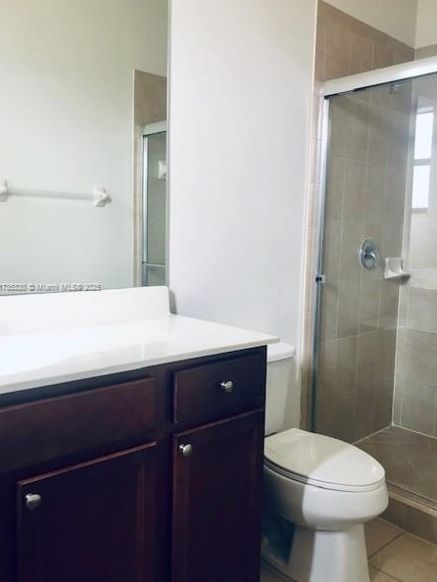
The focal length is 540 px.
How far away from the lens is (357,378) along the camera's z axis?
2.68m

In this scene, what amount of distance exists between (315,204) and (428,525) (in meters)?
1.35

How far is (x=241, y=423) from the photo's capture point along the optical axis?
55.8 inches

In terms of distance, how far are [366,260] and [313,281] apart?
1.43ft

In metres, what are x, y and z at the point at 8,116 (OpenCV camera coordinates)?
(-0.56, -0.47, 1.44)

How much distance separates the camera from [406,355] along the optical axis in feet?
9.51

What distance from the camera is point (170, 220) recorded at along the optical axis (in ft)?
5.86

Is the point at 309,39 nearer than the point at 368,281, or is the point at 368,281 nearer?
the point at 309,39

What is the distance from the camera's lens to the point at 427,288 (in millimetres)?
2779

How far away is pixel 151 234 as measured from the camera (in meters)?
1.75

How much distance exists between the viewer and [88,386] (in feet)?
3.63

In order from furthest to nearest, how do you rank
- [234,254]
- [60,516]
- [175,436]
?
[234,254] > [175,436] > [60,516]

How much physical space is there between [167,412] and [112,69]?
3.44ft

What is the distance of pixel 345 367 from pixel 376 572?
3.16 feet

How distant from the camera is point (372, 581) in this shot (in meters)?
1.79

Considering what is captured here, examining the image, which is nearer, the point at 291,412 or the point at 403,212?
the point at 291,412

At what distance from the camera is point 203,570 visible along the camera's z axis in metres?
1.37

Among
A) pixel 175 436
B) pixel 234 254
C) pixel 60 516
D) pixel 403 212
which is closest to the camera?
pixel 60 516

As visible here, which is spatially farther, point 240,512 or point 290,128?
point 290,128

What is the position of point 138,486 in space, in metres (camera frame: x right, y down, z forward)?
(-0.18, 0.44, 1.21)

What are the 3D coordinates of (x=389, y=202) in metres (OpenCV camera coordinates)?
(0.87, -0.45, 2.72)

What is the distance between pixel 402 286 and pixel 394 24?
132 cm

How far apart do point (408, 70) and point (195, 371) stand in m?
1.51
